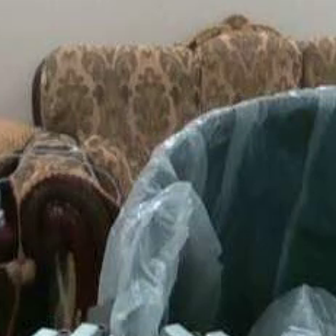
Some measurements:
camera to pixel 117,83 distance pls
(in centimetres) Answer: 220 cm
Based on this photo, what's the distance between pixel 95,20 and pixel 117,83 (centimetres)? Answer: 39 cm
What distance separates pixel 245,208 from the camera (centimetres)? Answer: 28 cm
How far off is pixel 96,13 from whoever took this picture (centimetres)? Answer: 242 cm
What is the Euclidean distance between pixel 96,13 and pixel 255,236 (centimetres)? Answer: 227 cm
